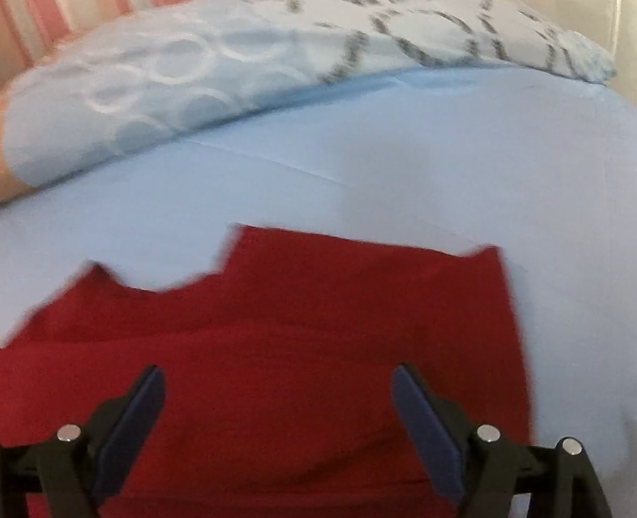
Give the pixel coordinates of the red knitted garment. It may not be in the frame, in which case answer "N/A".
<254, 351>
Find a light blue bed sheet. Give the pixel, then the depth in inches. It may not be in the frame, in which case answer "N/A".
<330, 179>, 11.9 inches
